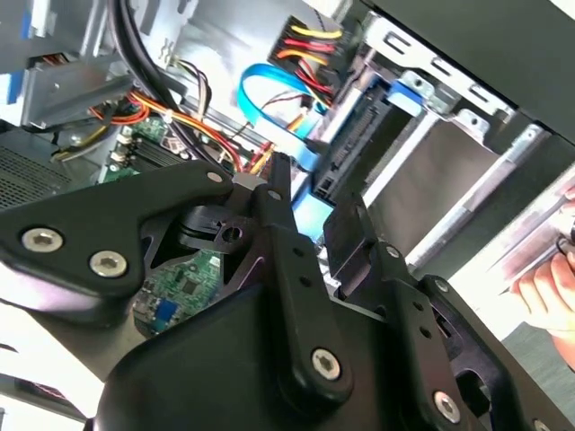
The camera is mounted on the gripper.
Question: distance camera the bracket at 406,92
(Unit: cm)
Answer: Roughly 16.9 cm.

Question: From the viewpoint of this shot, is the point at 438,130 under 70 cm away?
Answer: yes

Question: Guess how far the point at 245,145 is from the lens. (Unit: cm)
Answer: 34.9 cm or so.

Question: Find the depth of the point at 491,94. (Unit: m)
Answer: Roughly 0.159 m from the viewpoint.

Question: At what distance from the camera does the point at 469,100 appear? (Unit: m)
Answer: Somewhere near 0.172 m.

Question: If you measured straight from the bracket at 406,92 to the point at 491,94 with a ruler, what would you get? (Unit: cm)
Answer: About 3.7 cm apart.

